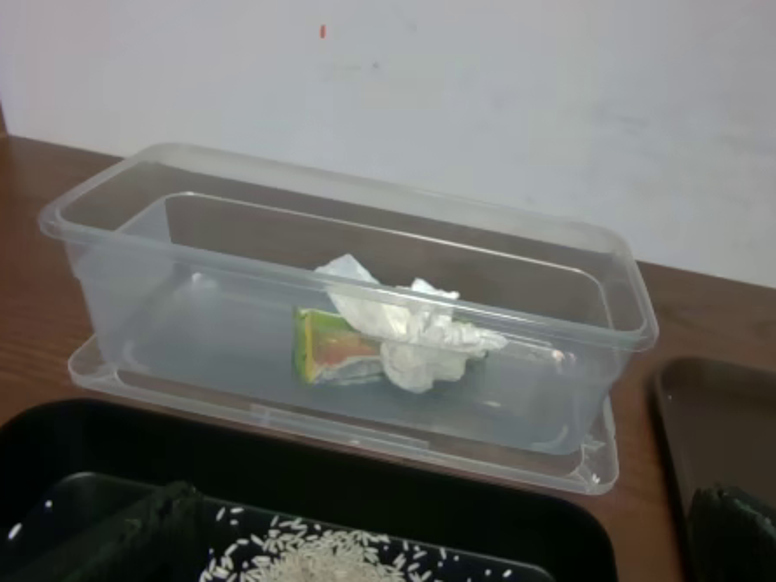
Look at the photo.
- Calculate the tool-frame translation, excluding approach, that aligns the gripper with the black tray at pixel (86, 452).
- left: 17.6 cm, then down: 10.9 cm
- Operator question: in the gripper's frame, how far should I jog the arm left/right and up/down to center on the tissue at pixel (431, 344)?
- left: 0.9 cm, then down: 7.4 cm
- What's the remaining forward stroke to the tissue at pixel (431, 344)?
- ~18.9 cm
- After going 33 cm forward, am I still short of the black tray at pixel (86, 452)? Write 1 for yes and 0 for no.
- 0
